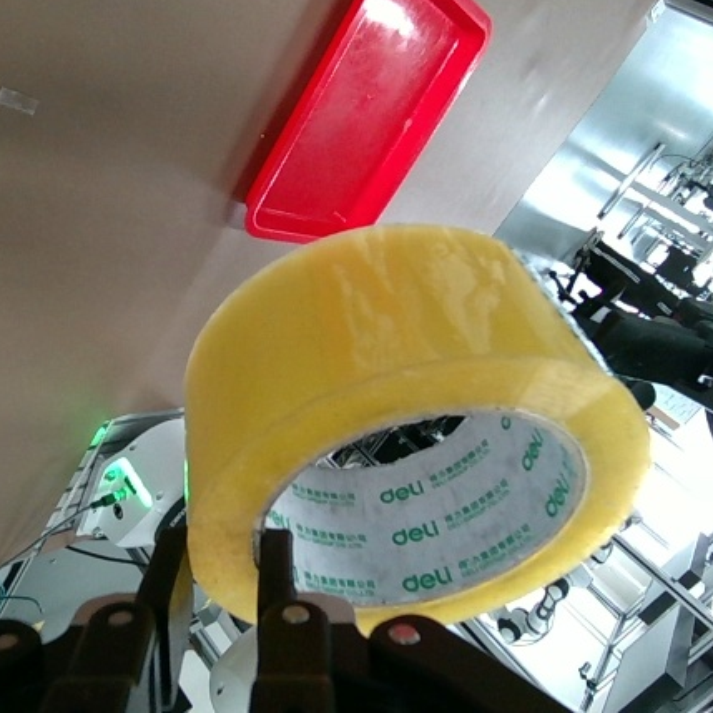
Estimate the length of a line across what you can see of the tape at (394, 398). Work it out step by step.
Physical size ≈ 10.1 cm
Opposite edges: (186, 434), (645, 421)
Size in the image = √((645 - 186)² + (434 - 421)²) = 459 px
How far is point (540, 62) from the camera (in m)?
1.004
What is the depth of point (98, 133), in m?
0.549
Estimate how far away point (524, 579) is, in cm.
17.4
